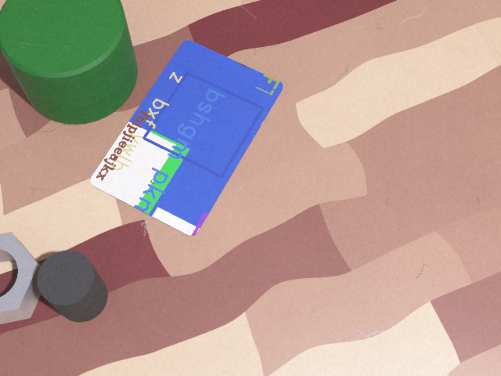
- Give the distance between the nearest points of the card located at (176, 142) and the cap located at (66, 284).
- 3.3 cm
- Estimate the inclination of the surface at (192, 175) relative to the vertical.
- 90°
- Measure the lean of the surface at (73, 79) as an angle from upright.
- 1°
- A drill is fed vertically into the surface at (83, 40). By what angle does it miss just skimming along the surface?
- 90°
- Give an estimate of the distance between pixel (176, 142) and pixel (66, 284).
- 8.7 cm
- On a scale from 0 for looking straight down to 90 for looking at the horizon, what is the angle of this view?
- 23°
